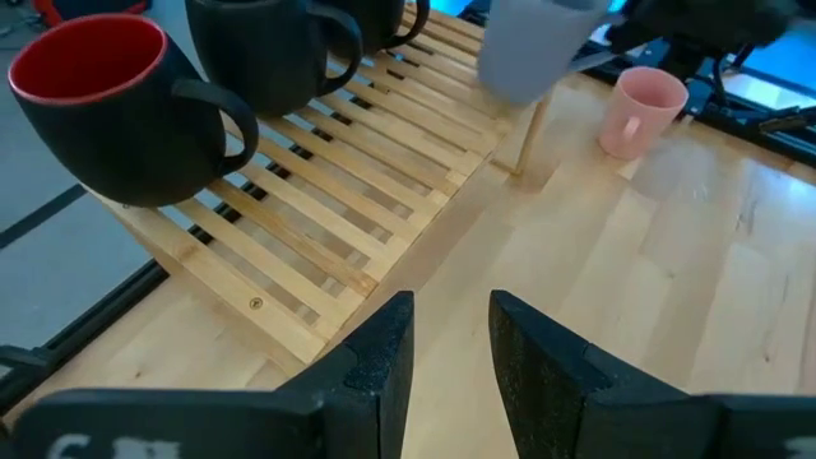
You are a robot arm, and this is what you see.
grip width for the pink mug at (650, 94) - 7.8 cm
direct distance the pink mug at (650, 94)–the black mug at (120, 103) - 61.0 cm
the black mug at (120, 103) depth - 22.8 cm
